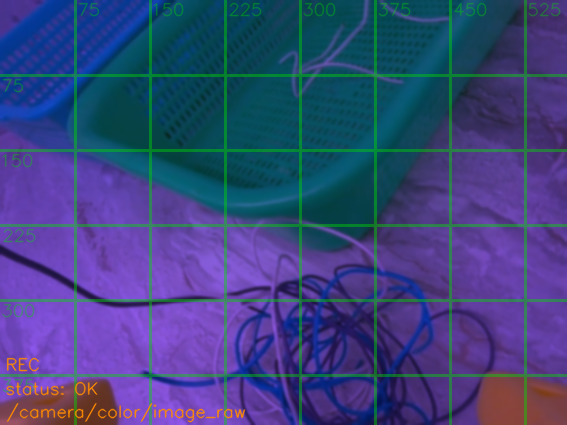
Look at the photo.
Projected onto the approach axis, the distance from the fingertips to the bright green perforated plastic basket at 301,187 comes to 4 inches.
